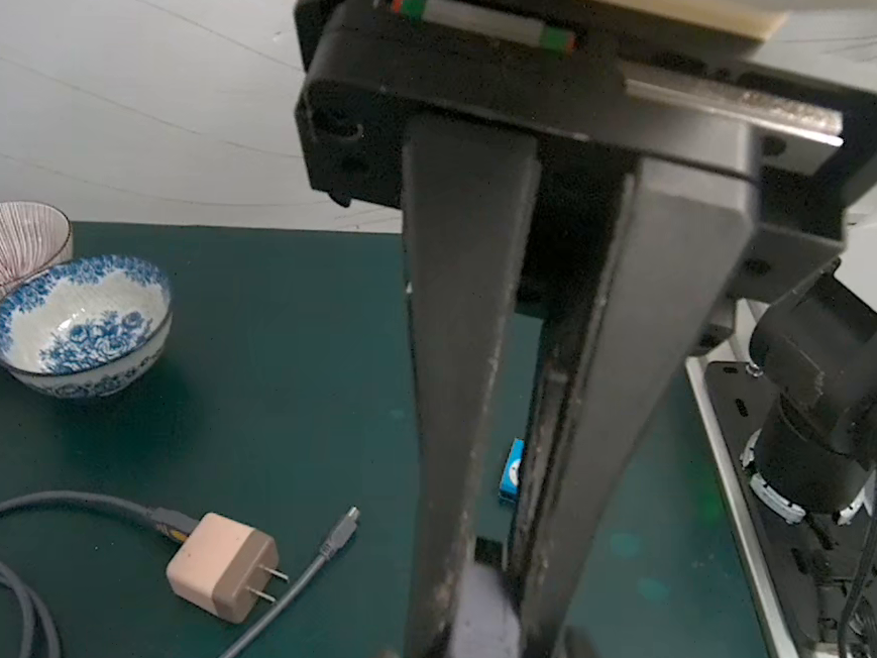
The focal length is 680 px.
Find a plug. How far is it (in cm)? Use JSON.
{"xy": [220, 571], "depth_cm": 36.3}
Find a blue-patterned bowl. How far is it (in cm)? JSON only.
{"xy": [79, 328], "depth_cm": 50.7}
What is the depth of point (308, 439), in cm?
46.2
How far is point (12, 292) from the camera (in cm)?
47.9
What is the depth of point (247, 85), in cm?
61.0
